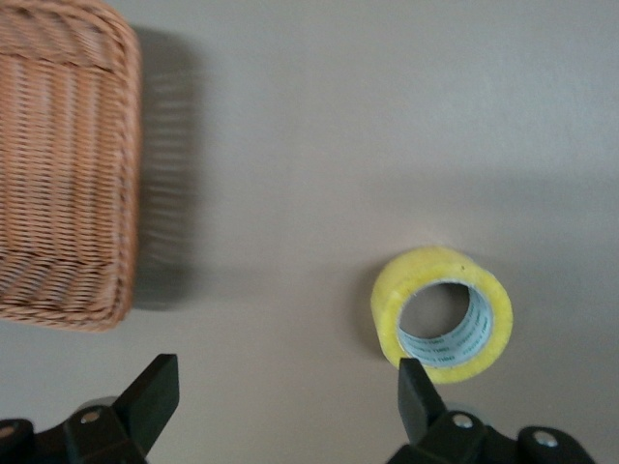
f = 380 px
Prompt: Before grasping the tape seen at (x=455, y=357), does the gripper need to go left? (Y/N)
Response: N.

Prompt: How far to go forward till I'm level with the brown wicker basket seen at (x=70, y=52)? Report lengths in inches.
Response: 5.8 inches.

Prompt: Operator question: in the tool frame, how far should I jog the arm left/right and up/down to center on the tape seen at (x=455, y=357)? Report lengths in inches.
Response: 5.3 inches right, 2.2 inches down.

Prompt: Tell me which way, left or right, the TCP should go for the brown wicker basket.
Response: Left.

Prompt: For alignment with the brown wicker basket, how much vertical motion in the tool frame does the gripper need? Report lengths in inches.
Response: 7.7 inches up.

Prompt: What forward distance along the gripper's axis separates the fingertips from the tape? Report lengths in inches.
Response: 6.1 inches.

